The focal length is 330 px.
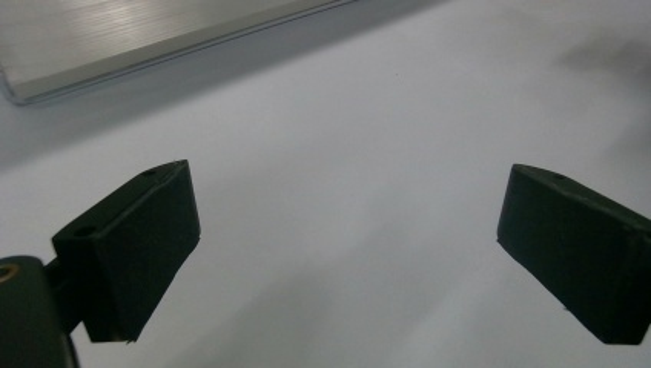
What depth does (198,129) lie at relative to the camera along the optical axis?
19.3 cm

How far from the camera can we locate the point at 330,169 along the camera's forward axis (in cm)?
18.4

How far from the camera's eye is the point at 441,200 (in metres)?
0.18

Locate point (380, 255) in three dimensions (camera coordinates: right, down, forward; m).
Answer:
(0.025, 0.033, 0.156)

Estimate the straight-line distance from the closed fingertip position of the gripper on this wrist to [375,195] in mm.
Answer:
67

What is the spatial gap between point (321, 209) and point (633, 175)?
0.19 m

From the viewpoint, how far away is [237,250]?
0.495 feet

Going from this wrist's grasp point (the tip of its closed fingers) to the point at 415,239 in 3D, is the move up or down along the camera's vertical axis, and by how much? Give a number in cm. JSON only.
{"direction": "down", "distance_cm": 2.5}

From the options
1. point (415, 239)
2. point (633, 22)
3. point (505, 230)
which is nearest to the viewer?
point (505, 230)

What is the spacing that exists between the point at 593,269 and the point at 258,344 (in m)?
0.11

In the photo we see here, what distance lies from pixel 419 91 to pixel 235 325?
18.7cm

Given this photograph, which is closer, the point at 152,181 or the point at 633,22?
the point at 152,181

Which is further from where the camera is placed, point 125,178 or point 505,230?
point 125,178

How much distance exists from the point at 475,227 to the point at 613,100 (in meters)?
0.18

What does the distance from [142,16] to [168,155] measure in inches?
4.77

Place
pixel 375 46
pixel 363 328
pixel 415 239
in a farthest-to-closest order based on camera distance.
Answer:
pixel 375 46, pixel 415 239, pixel 363 328

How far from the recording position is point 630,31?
31.6 centimetres

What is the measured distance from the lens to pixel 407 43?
0.27m

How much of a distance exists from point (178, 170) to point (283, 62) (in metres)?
0.17

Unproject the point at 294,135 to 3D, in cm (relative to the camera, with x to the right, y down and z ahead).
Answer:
(-1.9, -2.9, 19.6)

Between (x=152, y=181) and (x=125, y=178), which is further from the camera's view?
(x=125, y=178)

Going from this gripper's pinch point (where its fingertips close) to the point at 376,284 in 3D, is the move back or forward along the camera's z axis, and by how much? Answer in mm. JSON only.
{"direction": "forward", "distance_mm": 35}

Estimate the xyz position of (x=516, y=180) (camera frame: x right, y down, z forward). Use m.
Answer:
(0.050, -0.001, 0.087)

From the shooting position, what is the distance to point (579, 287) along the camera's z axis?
7.2 cm

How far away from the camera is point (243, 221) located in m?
0.16

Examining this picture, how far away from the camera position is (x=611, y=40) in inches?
11.93

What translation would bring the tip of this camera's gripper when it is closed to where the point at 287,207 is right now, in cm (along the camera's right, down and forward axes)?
(-2.9, 1.0, 5.5)
